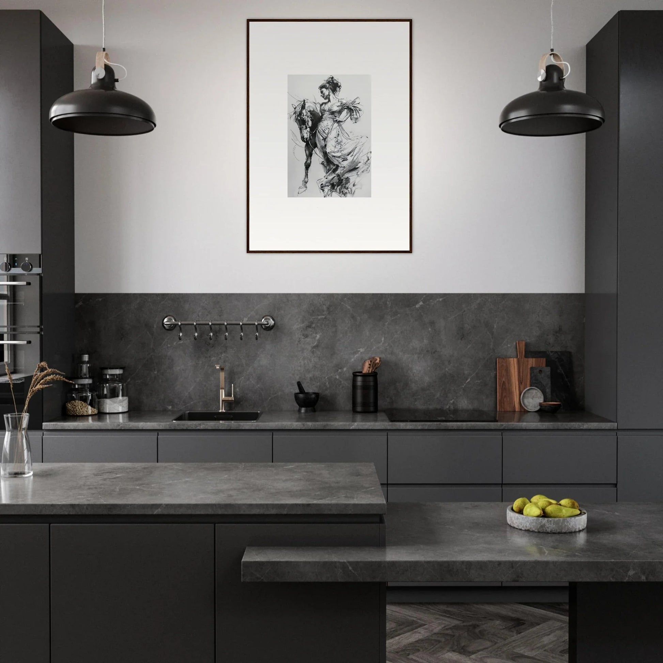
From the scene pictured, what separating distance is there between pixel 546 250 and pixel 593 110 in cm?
224

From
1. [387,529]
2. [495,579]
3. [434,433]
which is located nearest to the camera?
[495,579]

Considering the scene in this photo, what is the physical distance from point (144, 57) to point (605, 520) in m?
4.01

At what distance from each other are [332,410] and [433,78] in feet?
7.70

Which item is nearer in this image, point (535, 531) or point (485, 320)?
point (535, 531)

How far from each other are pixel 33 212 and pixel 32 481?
6.94 feet

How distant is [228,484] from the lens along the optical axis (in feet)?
7.46

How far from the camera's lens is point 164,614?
2.09m

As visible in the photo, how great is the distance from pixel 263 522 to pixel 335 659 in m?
0.48

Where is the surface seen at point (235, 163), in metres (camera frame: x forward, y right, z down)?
(4.52, -0.65, -1.14)

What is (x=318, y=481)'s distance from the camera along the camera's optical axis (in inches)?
91.8

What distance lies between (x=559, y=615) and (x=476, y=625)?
505 mm

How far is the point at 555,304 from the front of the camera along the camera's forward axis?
4.52 m

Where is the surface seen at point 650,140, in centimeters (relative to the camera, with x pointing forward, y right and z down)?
(390, 187, -112)

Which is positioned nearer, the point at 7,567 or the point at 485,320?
the point at 7,567

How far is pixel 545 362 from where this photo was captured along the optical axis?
4500mm

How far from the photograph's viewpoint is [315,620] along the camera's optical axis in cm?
207

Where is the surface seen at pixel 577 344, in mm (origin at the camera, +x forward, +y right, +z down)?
(4527, 1677, 89)

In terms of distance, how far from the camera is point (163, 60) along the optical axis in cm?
451

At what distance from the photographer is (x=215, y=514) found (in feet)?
6.84

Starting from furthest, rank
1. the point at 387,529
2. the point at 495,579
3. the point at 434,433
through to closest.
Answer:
the point at 434,433 → the point at 387,529 → the point at 495,579

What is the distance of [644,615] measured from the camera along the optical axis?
82.8 inches

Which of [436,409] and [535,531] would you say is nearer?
[535,531]
